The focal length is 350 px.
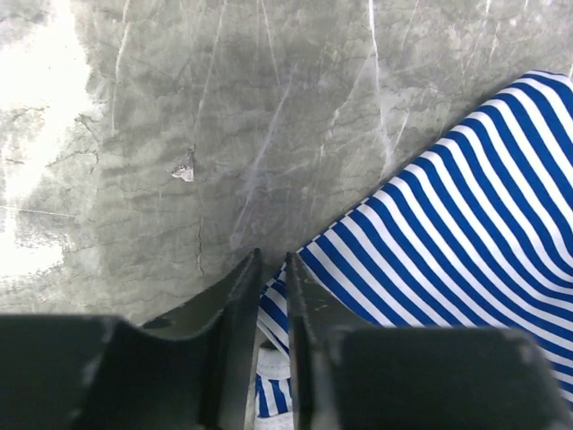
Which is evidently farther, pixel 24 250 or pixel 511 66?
pixel 511 66

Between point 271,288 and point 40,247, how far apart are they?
8.9 centimetres

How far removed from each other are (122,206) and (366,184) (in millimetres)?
104

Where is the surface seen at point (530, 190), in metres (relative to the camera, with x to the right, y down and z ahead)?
(0.117, -0.013, 0.165)

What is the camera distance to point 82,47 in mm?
108

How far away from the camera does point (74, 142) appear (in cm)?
11.5

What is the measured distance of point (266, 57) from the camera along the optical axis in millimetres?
130

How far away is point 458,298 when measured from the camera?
169 mm

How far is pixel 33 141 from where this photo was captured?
110 mm

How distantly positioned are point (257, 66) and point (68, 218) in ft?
0.283

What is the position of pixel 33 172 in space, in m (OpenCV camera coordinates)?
(-0.082, -0.015, 0.113)

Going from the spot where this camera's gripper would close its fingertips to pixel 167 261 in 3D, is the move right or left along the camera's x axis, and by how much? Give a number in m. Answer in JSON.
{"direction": "left", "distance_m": 0.041}

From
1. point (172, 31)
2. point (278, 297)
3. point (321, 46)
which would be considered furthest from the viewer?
point (278, 297)

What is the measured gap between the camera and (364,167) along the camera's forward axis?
0.160 metres

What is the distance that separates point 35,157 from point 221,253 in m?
0.073

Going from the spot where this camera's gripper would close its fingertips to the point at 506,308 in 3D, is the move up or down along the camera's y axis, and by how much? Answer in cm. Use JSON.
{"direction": "down", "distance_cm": 2.8}

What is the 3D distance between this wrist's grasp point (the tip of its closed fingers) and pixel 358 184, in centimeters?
5.3

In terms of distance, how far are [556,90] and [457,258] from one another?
0.289 feet

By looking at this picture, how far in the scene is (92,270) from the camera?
12.9cm

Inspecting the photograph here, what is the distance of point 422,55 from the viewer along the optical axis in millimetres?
154

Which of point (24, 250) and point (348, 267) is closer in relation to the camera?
point (24, 250)

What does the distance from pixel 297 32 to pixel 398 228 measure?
3.63 inches

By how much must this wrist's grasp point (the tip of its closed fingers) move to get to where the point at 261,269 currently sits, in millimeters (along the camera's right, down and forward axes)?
(-4, 5, 1)

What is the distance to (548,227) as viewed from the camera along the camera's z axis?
0.553 ft

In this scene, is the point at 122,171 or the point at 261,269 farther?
the point at 261,269

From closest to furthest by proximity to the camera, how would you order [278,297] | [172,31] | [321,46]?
[172,31] → [321,46] → [278,297]

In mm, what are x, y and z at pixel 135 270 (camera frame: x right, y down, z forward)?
(-58, 21, 135)
